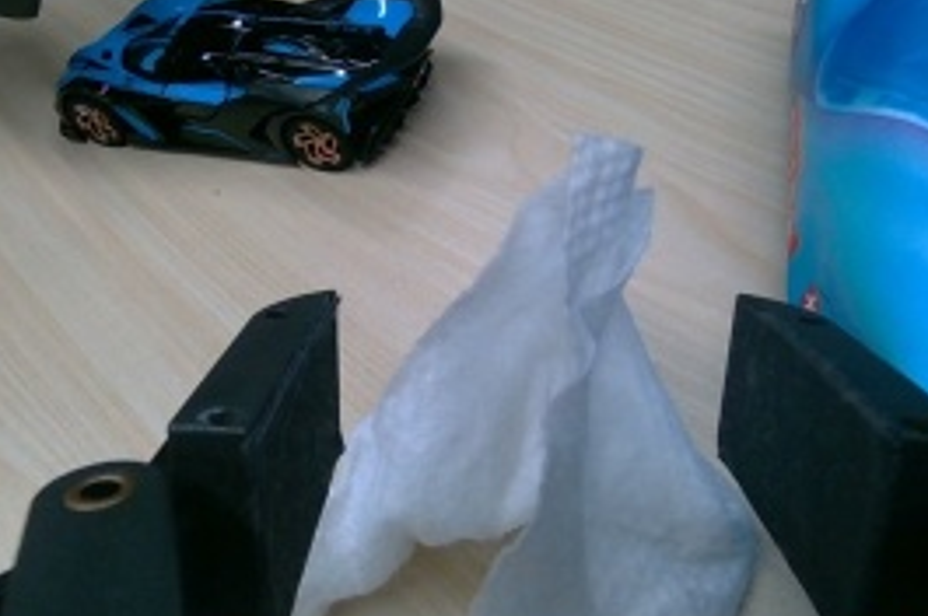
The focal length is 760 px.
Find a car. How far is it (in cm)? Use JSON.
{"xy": [260, 78], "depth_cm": 24.4}
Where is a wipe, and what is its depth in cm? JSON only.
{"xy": [523, 435], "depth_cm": 12.2}
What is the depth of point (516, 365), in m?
0.12
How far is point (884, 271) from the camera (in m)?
0.13
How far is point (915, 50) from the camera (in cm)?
15.1
